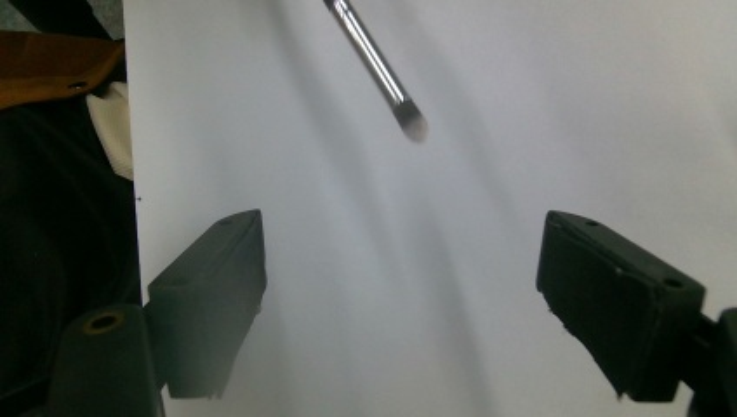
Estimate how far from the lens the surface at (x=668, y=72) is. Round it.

7 in

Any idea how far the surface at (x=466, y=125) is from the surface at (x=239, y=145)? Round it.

4 in

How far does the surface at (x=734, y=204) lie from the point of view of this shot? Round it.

7 in

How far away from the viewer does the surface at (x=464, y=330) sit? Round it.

6 in

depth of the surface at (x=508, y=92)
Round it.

7 in

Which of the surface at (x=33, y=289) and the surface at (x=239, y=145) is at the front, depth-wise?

The surface at (x=239, y=145)

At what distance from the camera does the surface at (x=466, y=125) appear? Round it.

7 in

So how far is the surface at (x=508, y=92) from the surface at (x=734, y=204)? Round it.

4 in

